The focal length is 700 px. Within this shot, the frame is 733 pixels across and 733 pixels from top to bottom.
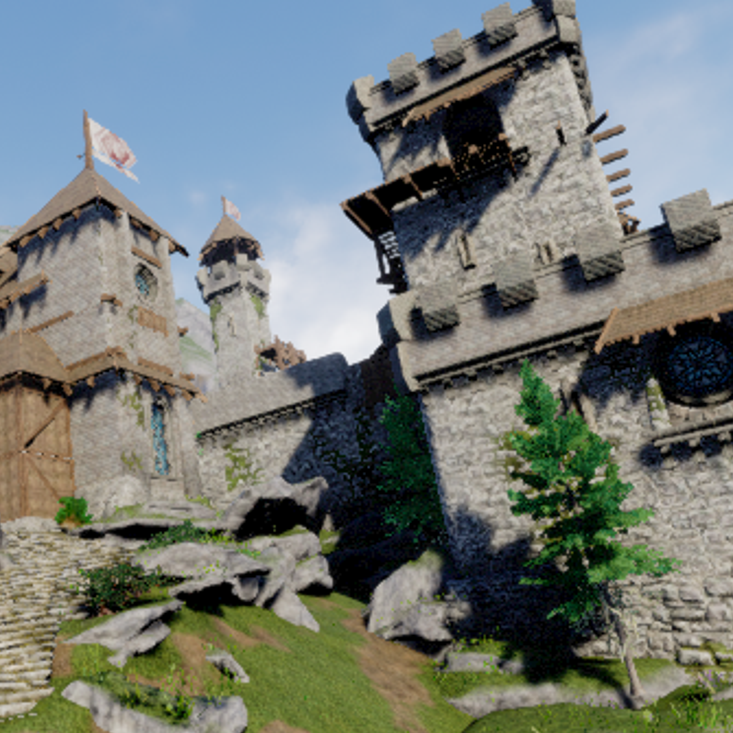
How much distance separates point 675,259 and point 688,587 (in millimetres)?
11213

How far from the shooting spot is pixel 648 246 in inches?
1067

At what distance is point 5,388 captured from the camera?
29823mm

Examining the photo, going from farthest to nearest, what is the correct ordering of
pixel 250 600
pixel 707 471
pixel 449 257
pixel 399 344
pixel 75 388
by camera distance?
pixel 449 257 > pixel 75 388 > pixel 399 344 > pixel 707 471 > pixel 250 600

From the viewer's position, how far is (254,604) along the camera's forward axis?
76.7 feet

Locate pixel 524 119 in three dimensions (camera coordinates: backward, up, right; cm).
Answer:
(-3650, 1188, 735)

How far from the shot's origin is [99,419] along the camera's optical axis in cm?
3134

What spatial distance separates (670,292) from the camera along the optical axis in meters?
26.5

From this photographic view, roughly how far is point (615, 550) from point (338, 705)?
951cm

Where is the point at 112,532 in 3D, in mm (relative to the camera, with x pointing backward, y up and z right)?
(-27513, -6933, -10585)

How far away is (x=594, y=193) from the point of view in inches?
1353

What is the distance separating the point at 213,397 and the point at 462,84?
82.2 feet

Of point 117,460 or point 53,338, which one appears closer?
point 117,460

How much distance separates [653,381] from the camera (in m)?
26.1

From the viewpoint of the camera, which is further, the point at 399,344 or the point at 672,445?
the point at 399,344

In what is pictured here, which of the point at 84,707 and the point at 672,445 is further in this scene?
the point at 672,445

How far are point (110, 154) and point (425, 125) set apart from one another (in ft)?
61.7

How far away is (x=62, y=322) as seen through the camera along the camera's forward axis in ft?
110

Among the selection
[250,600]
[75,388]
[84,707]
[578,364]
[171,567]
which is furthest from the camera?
[75,388]

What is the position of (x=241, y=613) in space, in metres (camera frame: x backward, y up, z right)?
(-21.85, -8.04, -4.08)

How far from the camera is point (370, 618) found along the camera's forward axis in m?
27.6

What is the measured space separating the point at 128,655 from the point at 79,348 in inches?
817

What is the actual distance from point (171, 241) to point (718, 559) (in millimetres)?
30058
